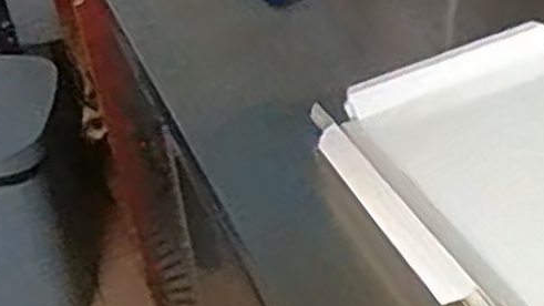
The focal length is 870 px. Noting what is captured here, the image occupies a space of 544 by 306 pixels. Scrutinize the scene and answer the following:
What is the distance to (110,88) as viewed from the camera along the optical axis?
1348 mm

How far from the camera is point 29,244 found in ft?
4.935

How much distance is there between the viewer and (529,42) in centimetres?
82.4

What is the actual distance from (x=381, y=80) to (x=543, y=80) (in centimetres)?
15.6

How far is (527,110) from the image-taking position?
2.617ft

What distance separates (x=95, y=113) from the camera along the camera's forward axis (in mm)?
1355

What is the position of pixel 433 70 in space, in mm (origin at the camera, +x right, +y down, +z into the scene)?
(152, -78, 805)

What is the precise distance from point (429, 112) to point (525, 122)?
9.0 centimetres

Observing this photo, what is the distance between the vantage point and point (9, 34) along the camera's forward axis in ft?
5.608

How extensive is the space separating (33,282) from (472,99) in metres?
1.034

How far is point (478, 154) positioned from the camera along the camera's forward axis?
789 mm

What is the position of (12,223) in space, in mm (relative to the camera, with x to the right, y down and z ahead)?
(-427, 115, 1454)

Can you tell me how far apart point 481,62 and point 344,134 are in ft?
0.538

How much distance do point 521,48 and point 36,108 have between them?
0.844 meters

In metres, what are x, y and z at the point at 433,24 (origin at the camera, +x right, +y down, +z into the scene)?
(0.246, -0.194, 1.298)

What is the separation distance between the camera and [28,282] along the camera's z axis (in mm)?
1581

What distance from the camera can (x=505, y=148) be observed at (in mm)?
786
